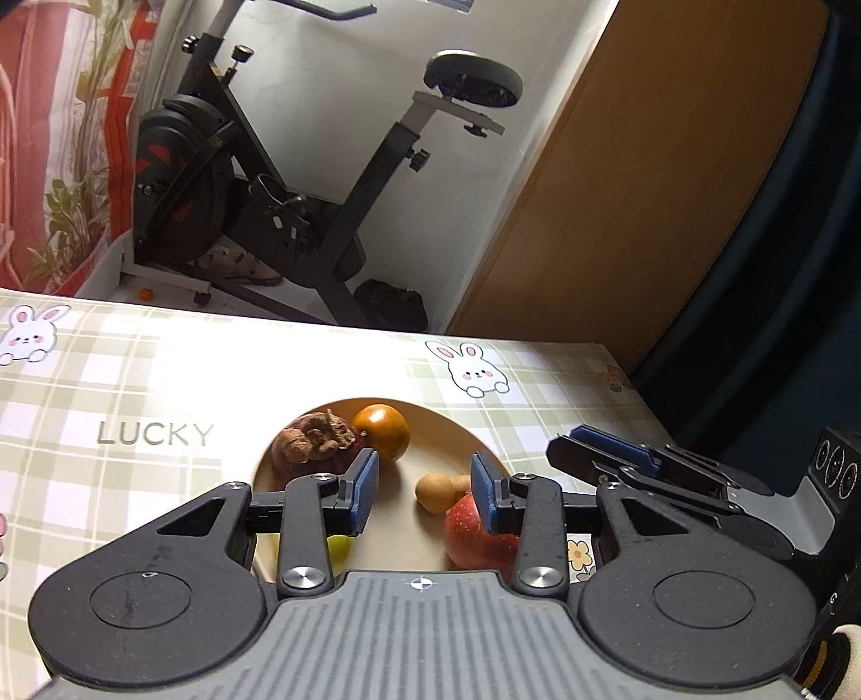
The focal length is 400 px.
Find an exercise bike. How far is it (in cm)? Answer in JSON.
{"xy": [192, 200], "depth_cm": 87.8}
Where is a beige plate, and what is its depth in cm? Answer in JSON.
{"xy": [402, 538], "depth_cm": 25.5}
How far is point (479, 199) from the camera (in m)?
1.128
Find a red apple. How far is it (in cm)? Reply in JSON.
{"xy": [471, 547], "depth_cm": 21.9}
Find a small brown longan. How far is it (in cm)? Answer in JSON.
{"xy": [435, 489], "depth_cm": 26.8}
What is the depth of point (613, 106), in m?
0.396
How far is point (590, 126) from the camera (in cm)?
42.1
